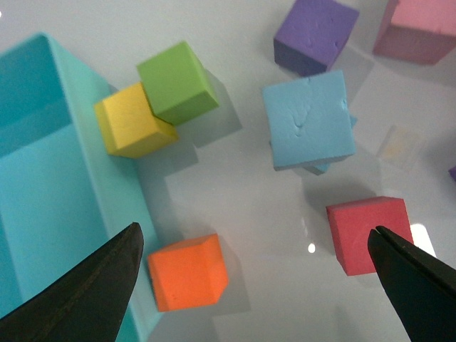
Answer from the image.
fingertips → the turquoise bin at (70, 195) (mm): 354
